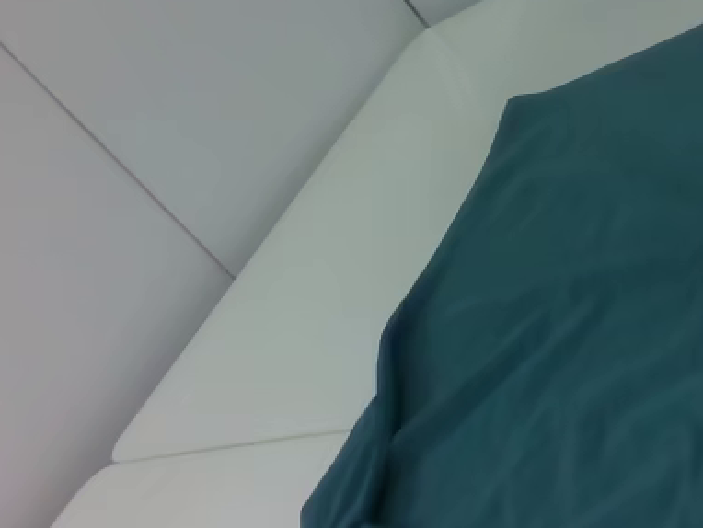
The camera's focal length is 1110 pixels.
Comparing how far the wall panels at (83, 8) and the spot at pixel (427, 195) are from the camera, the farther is the wall panels at (83, 8).
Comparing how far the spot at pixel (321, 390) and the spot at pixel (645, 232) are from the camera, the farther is the spot at pixel (321, 390).
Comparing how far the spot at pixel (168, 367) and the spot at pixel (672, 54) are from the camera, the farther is the spot at pixel (168, 367).
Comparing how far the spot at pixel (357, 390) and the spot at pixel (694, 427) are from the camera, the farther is the spot at pixel (357, 390).
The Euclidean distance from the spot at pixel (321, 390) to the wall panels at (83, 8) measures 48.3 cm.
